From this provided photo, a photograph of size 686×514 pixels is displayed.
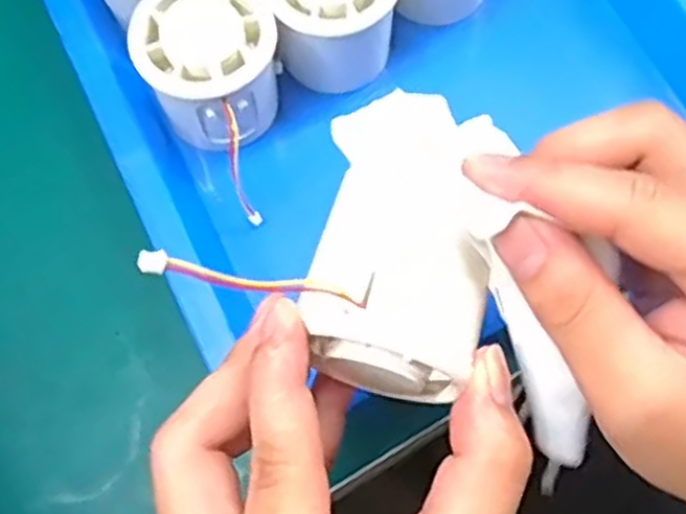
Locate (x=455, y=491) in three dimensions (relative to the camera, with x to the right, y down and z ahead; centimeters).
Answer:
(2.9, 6.0, 20.6)

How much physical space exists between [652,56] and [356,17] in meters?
0.143

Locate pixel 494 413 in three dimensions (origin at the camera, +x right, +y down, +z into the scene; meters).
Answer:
(0.040, 0.041, 0.210)

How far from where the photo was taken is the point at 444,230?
0.691 feet

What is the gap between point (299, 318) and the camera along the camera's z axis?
0.213m

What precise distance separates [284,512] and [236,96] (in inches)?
7.42

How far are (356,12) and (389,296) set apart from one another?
0.527 feet

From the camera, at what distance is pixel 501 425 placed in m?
0.209

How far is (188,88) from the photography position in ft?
1.027

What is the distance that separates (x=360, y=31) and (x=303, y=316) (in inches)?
6.36

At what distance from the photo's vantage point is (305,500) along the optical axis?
195mm

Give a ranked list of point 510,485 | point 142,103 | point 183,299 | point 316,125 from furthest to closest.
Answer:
point 316,125 > point 142,103 > point 183,299 > point 510,485

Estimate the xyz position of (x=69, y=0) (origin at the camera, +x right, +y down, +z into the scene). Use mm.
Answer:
(-120, -113, 354)

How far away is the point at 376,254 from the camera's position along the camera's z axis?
212mm

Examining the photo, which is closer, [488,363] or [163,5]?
[488,363]

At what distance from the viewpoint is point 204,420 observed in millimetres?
217

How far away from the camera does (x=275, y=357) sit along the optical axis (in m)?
0.204

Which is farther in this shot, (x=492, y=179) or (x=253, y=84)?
(x=253, y=84)

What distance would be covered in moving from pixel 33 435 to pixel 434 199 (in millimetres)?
211

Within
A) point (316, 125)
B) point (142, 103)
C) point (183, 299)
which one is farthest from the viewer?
point (316, 125)

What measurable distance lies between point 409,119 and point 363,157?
0.017m

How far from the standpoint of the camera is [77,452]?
33.4 centimetres

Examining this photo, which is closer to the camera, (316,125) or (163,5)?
(163,5)
